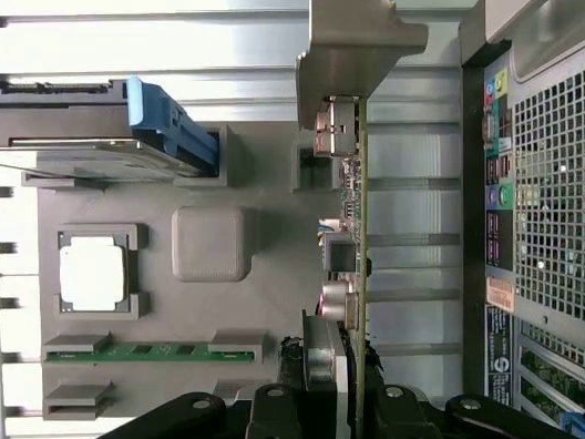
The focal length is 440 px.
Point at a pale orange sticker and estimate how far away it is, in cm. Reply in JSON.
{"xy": [499, 289], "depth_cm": 27.6}
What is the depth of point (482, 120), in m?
0.29
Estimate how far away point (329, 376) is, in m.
0.12
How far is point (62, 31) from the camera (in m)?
0.31
